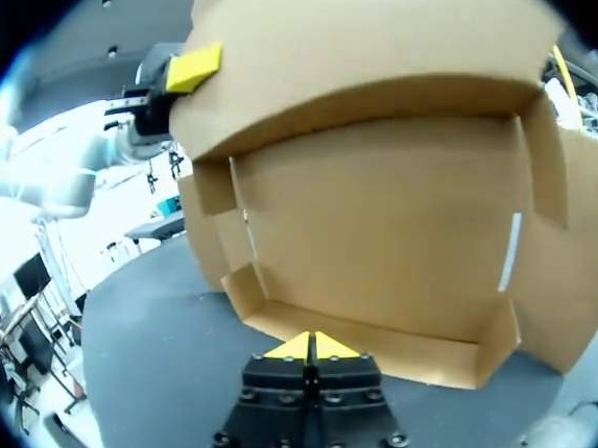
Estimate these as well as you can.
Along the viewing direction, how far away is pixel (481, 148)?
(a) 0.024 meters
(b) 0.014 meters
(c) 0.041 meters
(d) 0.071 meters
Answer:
d
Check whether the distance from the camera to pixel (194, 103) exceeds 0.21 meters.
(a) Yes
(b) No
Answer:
b
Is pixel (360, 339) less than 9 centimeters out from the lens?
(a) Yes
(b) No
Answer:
b
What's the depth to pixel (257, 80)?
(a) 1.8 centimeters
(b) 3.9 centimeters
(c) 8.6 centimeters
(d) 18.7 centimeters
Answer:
c
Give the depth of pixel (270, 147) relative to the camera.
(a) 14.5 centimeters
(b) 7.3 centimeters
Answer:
a
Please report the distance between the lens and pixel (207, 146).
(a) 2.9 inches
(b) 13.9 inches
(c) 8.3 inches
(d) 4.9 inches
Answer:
d
